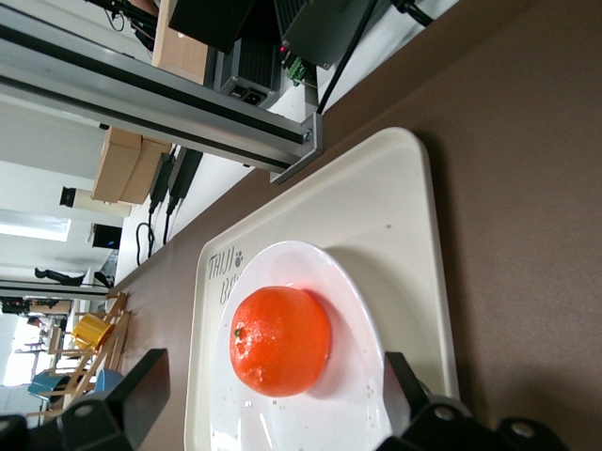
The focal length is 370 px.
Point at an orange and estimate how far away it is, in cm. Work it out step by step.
Pixel: (280, 326)
Edge pixels: (280, 287), (280, 396)
Size in pixels = 396 - 287 = 109 px
Real size ≈ 6.8 cm
Distance = focal length * real size / size in pixels = 370 * 6.8 / 109 = 23.1 cm
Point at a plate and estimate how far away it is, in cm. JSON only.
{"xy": [341, 413], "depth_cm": 23.2}
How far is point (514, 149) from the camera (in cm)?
18.1
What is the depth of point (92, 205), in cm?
118.4
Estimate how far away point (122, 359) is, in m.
0.878
